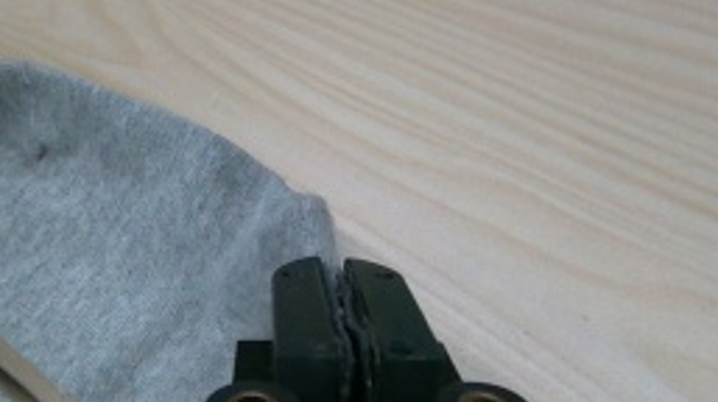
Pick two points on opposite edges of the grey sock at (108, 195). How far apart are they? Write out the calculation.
Real size ≈ 8.0 cm
Edges: (1, 336), (171, 115)
Apparent size = √((171 - 1)² + (336 - 115)²) = 279 px
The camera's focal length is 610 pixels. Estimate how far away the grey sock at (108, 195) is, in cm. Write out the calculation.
Depth = focal length × real size / apparent size = 610 × 8.0 / 279 = 17.5 cm
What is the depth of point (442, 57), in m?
0.218
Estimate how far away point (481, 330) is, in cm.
16.5
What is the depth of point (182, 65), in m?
0.235
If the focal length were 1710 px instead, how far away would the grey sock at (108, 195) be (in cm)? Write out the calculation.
Depth = focal length × real size / apparent size = 1710 × 8.0 / 279 = 49.0 cm
